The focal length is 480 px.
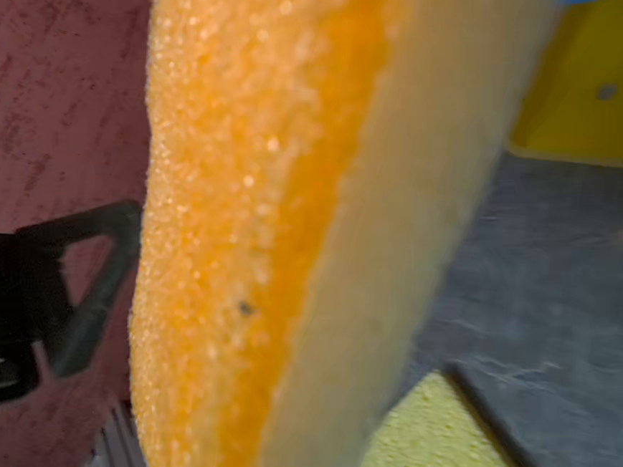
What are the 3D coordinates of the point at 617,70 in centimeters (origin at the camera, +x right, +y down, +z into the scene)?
(16.1, -8.5, 30.9)

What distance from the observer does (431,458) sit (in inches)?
11.72

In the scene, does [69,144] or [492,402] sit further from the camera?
[69,144]

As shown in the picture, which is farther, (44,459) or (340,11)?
(44,459)

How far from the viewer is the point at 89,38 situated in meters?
0.510

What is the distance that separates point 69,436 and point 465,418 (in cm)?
54.3

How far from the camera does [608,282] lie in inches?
11.21

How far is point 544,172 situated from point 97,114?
1.479 ft

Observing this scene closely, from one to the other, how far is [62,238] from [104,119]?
405 mm

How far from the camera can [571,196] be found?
0.313m

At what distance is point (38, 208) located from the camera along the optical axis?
1.696ft

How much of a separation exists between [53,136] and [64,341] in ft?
1.355

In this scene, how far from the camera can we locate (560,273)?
0.990 ft

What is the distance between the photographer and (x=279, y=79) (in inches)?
2.07

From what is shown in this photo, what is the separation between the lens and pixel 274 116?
53mm

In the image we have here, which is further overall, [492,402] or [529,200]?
[529,200]

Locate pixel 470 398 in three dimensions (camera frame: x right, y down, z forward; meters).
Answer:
(0.085, 0.087, 0.311)

